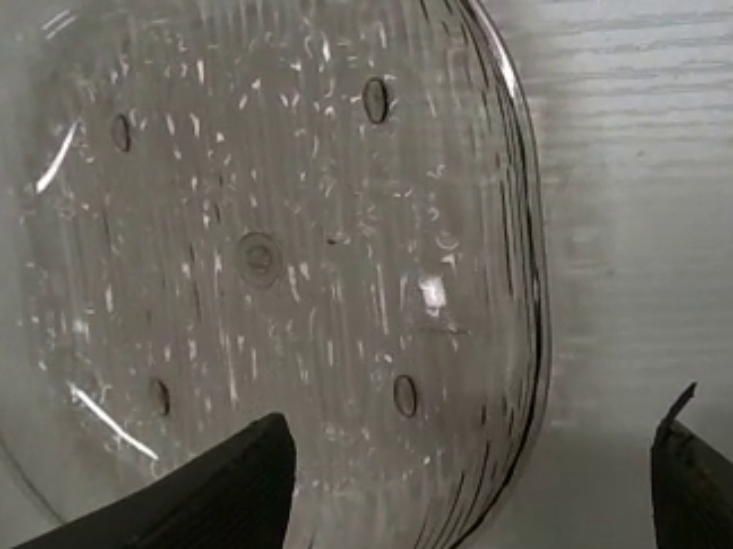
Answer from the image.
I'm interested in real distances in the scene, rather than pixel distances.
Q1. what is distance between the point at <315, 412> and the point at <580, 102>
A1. 3.6 in

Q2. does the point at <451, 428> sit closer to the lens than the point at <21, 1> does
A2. Yes

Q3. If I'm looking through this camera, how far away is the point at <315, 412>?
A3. 8.0 in

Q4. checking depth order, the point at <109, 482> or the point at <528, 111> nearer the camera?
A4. The point at <528, 111>

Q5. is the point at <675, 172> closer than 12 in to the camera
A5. Yes

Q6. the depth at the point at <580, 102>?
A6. 6.7 in

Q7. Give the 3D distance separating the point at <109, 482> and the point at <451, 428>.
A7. 3.8 in

